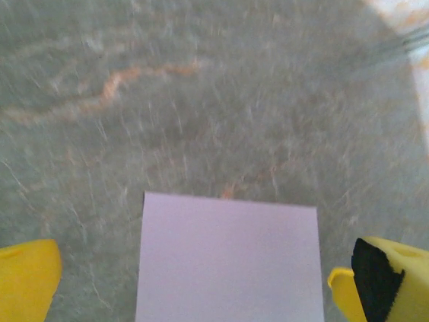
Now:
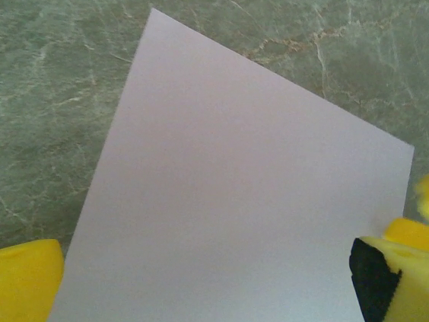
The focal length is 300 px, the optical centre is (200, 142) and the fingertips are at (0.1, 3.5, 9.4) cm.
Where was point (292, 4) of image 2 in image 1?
[258, 150]
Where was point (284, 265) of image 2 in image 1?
out of view
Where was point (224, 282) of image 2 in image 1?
out of view
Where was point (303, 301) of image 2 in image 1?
out of view
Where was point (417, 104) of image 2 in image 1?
[329, 210]
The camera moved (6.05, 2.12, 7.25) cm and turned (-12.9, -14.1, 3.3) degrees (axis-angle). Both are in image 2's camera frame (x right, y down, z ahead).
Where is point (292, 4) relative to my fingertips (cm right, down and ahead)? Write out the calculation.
Match in image 1: (258, 150)
Lens distortion: small
Without the rotation = (258, 150) rotated by (12.9, 14.1, -3.3) degrees = (341, 73)
Shift in y = 73 - 4 = 69 px
Pixels from centre = 73 - 142 = -69 px
Depth = (focal length * move down - pixels from centre * move ahead) / shift = (300 * 2.12 - (-69) * 7.25) / 69 = (636 - (-500.25)) / 69 = 1136.25 / 69 = 16.5 cm
Right of the camera = (x - centre x) * depth / focal length = (292 - 200) * 16.5 / 300 = 5.1 cm
Down from the camera = (y - centre y) * depth / focal length = (4 - 142) * 16.5 / 300 = -7.6 cm
Offset = (right, down, depth) - fingertips = (5.1, -7.6, 16.5) - (0.1, 3.5, 9.4) = (5.0, -11.1, 7.1) cm
Between the fingers? no
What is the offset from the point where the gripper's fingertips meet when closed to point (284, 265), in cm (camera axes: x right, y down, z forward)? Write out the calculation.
Match in image 1: out of view, so can't triangulate
Depth by eye ~ 15.5 cm
Right of the camera = (x - centre x) * depth / focal length = (284 - 200) * 15.5 / 300 = 4.3 cm
Down from the camera = (y - centre y) * depth / focal length = (265 - 142) * 15.5 / 300 = 6.4 cm
Offset = (right, down, depth) - fingertips = (4.3, 6.4, 15.5) - (0.1, 3.5, 9.4) = (4.2, 2.9, 6.1) cm
Between the fingers? no
